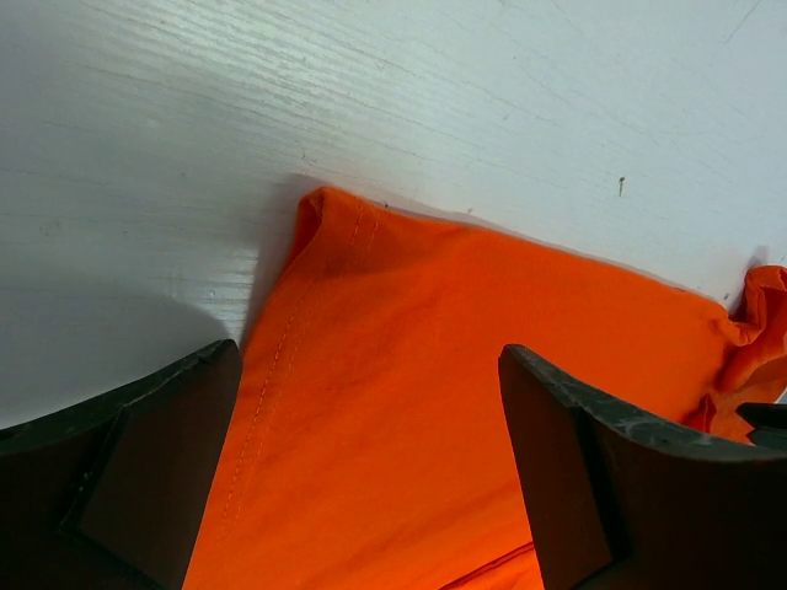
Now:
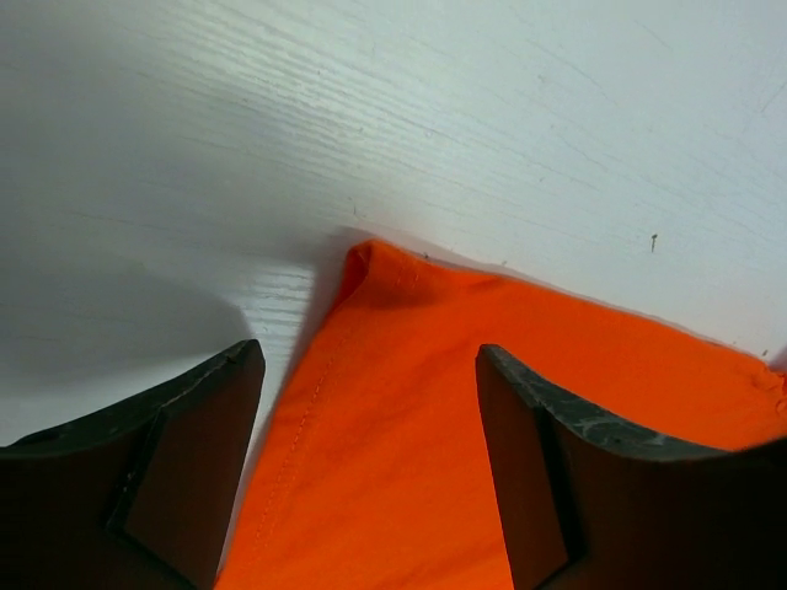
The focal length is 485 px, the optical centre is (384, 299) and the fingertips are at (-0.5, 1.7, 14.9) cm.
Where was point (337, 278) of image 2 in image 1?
[289, 232]
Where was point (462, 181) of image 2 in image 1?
[421, 119]
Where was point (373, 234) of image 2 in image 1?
[325, 180]
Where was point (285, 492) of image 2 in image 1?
[251, 467]
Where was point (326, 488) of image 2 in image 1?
[295, 460]
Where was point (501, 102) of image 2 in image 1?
[458, 29]
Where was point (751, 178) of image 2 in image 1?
[716, 116]
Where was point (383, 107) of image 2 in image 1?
[327, 33]
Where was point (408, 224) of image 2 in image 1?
[363, 169]
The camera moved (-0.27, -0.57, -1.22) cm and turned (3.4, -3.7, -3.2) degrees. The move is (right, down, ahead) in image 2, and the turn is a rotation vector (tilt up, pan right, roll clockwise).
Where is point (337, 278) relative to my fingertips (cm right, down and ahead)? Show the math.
Match in image 1: (289, 232)
Lens distortion: small
Without the rotation = (289, 232) rotated by (-3.4, 3.7, 3.2) degrees = (325, 257)
Parallax in y = 257 - 278 = -21 px
Pixels from centre = 257 - 299 = -42 px
Depth = (focal length · move down - pixels from centre · move ahead) / parallax = (485 · (-0.57) - (-42) · (-1.22)) / (-21) = (-276.45 - 51.24) / (-21) = -327.69 / (-21) = 15.6 cm
Right of the camera = (x - centre x) · depth / focal length = (337 - 384) · 15.6 / 485 = -1.5 cm
Down from the camera = (y - centre y) · depth / focal length = (278 - 299) · 15.6 / 485 = -0.7 cm
Offset = (right, down, depth) - fingertips = (-1.5, -0.7, 15.6) - (-0.5, 1.7, 14.9) = (-1.0, -2.4, 0.7) cm
Would closing now pinch that exact spot? no
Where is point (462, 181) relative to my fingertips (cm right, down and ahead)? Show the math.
Match in image 1: (421, 119)
Lens distortion: small
Without the rotation = (421, 119) rotated by (-3.4, 3.7, 3.2) degrees = (461, 153)
Parallax in y = 153 - 181 = -28 px
Pixels from centre = 153 - 299 = -146 px
Depth = (focal length · move down - pixels from centre · move ahead) / parallax = (485 · (-0.57) - (-146) · (-1.22)) / (-28) = (-276.45 - 178.12) / (-28) = -454.57 / (-28) = 16.2 cm
Right of the camera = (x - centre x) · depth / focal length = (462 - 384) · 16.2 / 485 = 2.6 cm
Down from the camera = (y - centre y) · depth / focal length = (181 - 299) · 16.2 / 485 = -3.9 cm
Offset = (right, down, depth) - fingertips = (2.6, -3.9, 16.2) - (-0.5, 1.7, 14.9) = (3.1, -5.6, 1.3) cm
Would closing now pinch that exact spot? no
